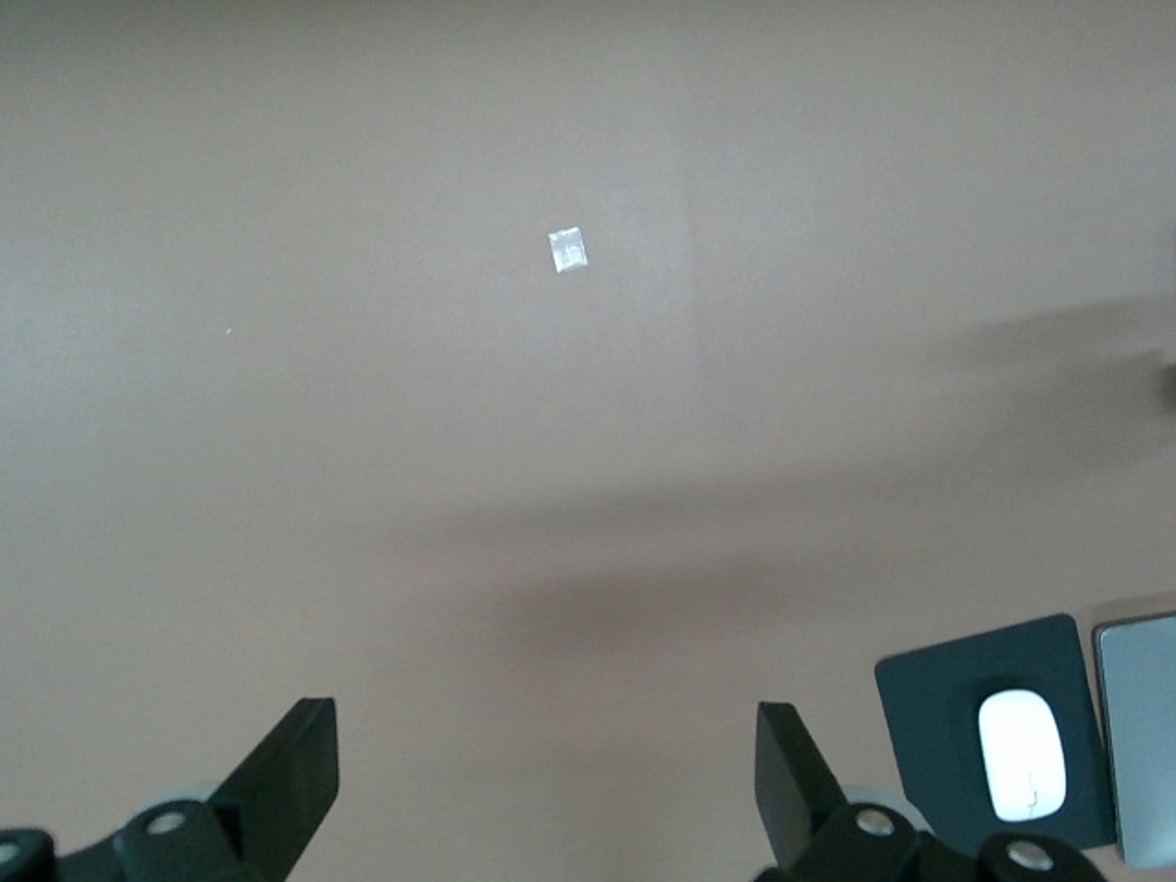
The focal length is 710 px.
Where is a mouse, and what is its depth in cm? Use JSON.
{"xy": [1018, 726], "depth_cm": 56.1}
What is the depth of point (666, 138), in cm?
52.8
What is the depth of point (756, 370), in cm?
55.0
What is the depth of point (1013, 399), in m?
0.54
